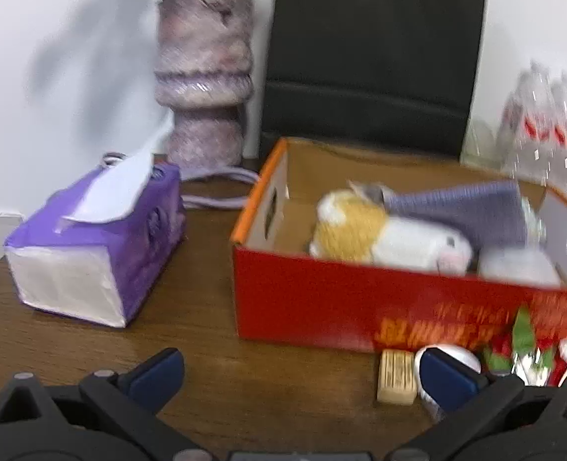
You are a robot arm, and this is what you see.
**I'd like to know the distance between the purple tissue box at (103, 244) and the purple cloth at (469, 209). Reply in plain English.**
Straight line: 0.238 m.

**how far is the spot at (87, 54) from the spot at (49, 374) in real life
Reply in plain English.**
It's about 0.561 m.

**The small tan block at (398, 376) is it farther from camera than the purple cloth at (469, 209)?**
No.

